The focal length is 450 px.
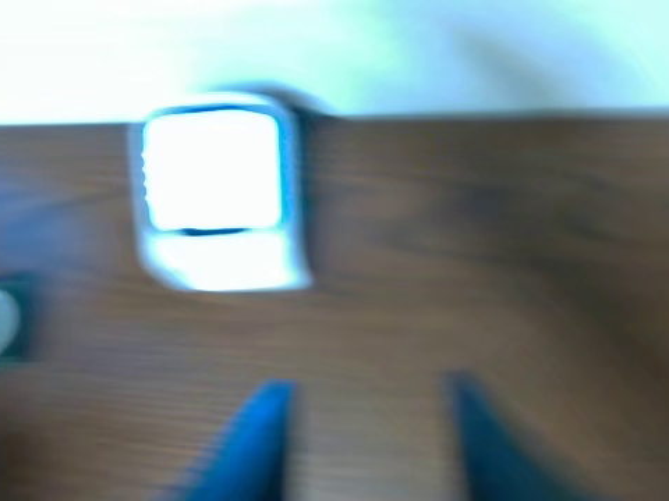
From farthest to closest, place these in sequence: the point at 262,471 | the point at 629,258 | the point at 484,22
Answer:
the point at 629,258 → the point at 484,22 → the point at 262,471

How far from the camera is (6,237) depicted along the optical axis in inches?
15.30

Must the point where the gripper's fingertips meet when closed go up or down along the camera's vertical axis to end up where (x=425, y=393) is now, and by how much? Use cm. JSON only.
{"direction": "down", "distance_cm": 6.3}

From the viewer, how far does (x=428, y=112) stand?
36.7 centimetres

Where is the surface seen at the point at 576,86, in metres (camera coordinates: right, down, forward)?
(0.180, -0.122, 0.324)

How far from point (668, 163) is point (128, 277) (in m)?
0.42

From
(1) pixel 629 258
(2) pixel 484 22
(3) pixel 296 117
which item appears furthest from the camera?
(3) pixel 296 117

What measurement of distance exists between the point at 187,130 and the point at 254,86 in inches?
3.17

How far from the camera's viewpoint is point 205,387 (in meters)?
0.33

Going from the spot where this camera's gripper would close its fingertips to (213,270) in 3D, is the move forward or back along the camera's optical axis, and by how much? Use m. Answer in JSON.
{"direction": "forward", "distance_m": 0.198}

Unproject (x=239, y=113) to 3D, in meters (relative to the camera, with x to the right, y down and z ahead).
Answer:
(-0.059, -0.086, 0.286)

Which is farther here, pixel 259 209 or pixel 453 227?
pixel 453 227

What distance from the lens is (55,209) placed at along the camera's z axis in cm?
39.0

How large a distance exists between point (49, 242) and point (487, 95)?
0.37 meters

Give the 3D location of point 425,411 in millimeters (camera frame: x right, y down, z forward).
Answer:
(62, 109, 302)

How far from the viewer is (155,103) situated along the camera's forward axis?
374 millimetres

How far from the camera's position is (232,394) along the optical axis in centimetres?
32.4

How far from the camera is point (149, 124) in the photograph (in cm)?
29.5

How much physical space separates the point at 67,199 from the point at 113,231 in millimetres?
55

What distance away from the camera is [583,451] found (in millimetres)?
281

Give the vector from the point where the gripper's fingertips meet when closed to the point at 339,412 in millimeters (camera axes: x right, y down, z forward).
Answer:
(-1, 77, 215)

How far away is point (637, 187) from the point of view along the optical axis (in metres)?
0.33

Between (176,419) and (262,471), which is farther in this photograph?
(176,419)

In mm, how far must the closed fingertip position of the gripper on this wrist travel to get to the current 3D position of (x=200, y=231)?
223

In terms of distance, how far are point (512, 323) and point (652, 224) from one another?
129mm

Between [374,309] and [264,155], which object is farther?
[374,309]

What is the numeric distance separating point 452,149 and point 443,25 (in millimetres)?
101
